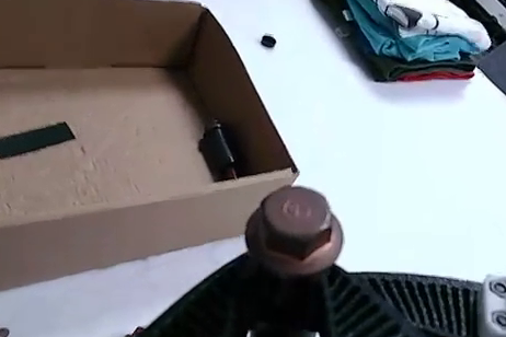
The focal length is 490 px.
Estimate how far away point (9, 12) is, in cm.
35.5
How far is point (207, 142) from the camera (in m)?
0.387
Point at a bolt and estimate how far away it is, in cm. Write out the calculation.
Pixel: (295, 228)
Opposite edges: (259, 205), (334, 262)
Apparent size = √((334 − 259)² + (262 − 205)²) = 94 px
Actual size ≈ 2.2 cm
Distance from the camera = focal length × actual size / apparent size = 490 × 2.2 / 94 = 11.5 cm
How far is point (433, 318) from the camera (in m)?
0.143
